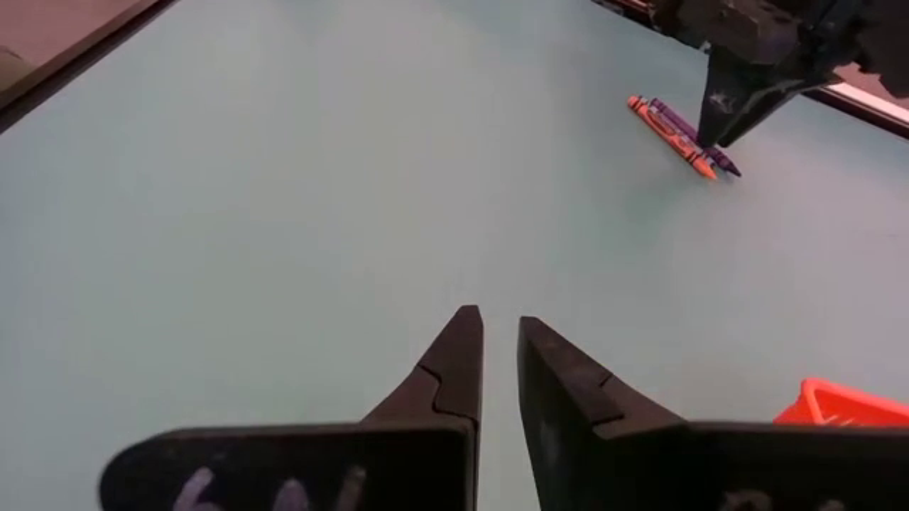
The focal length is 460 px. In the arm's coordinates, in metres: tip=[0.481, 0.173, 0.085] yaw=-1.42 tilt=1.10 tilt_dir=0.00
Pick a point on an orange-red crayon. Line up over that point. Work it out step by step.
Orange-red crayon: at (671, 134)
Where the gripper would land: (430, 447)
Gap right in the image ≈ 0.166 m
Gap up in the image ≈ 0.236 m
Image right, in the arm's axes = (cos(yaw), sin(yaw)) = (cos(-1.42), sin(-1.42)) = (0.150, -0.989)
Image up, in the arm's axes = (-sin(yaw), cos(yaw)) = (0.989, 0.150)
Move = gap right * image right + gap up * image up = 0.166 * (0.150, -0.989) + 0.236 * (0.989, 0.150) = (0.258, -0.129) m
Goal = tip + move = (0.481, 0.173) + (0.258, -0.129) = (0.739, 0.044) m
Distance to move = sqrt(0.258^2 + (-0.129)^2) = 0.288 m
Lined up to begin with (within 0.02 m)? 0.288 >= 0.02, so no
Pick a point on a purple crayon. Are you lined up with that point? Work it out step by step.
Purple crayon: at (733, 171)
Where the gripper would land: (430, 447)
Gap right in the image ≈ 0.217 m
Gap up in the image ≈ 0.216 m
Image right, in the arm's axes = (cos(yaw), sin(yaw)) = (cos(-1.42), sin(-1.42)) = (0.150, -0.989)
Image up, in the arm's axes = (-sin(yaw), cos(yaw)) = (0.989, 0.150)
Move = gap right * image right + gap up * image up = 0.217 * (0.150, -0.989) + 0.216 * (0.989, 0.150) = (0.246, -0.182) m
Goal = tip + move = (0.481, 0.173) + (0.246, -0.182) = (0.727, -0.009) m
Distance to move = sqrt(0.246^2 + (-0.182)^2) = 0.306 m
Lined up (within 0.02 m)? 0.306 >= 0.02, so no
